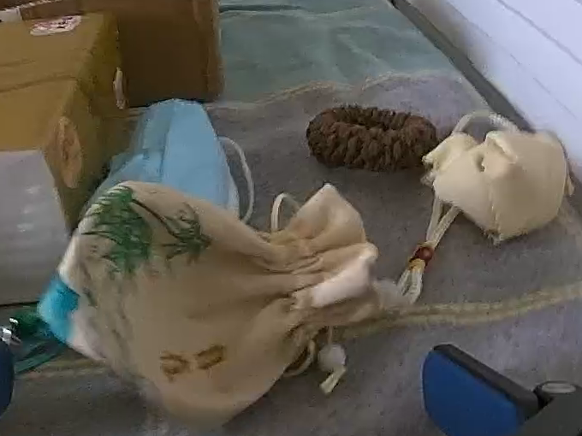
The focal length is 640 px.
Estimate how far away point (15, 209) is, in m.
0.181
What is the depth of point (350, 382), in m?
0.162
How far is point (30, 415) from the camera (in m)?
0.165
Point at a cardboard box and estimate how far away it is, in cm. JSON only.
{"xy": [38, 32], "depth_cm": 25.4}
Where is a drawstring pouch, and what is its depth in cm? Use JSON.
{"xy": [209, 297], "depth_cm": 15.5}
